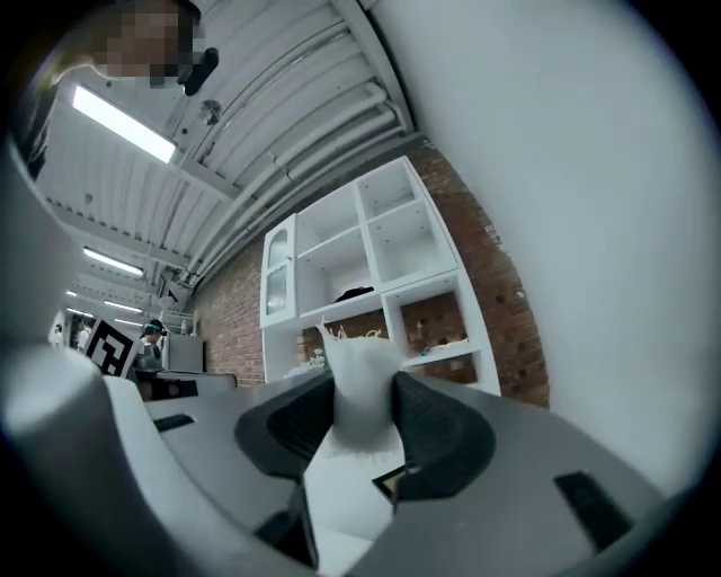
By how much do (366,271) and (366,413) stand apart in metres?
0.850

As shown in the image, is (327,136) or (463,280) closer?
(463,280)

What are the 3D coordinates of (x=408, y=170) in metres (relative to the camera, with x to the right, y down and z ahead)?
(0.222, -0.573, 0.718)

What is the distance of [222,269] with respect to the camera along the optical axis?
213.5cm

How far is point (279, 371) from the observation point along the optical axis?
2.758ft

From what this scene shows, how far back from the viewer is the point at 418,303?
2.664ft

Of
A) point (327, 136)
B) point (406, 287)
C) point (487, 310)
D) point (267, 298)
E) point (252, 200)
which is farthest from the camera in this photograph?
point (252, 200)

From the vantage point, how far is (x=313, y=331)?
106.9 centimetres

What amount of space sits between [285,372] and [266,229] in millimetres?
1575

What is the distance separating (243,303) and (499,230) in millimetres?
2147

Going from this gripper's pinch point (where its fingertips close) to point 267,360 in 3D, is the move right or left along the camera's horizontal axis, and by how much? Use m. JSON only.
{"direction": "left", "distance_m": 0.498}

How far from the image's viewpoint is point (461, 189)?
85.2 centimetres

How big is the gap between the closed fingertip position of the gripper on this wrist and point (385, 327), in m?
0.778

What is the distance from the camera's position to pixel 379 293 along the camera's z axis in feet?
1.992

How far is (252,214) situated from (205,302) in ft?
6.298

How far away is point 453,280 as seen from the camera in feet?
1.840

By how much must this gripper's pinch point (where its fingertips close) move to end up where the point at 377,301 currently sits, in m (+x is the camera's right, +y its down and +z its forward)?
(0.071, 0.000, 0.594)

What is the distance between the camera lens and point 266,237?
103.6 cm

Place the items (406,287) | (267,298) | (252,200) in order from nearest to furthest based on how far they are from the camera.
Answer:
(406,287)
(267,298)
(252,200)

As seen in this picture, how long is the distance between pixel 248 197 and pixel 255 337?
129.8cm

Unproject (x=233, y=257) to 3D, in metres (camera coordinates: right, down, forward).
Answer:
(-1.772, -0.430, 2.007)

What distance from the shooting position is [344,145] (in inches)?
43.16

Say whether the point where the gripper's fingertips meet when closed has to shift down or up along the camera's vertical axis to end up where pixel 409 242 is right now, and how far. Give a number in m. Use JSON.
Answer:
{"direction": "up", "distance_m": 0.290}

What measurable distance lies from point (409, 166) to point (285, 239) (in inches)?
30.31

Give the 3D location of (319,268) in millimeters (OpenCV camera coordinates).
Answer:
(-257, -119, 995)

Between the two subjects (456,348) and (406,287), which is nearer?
(456,348)
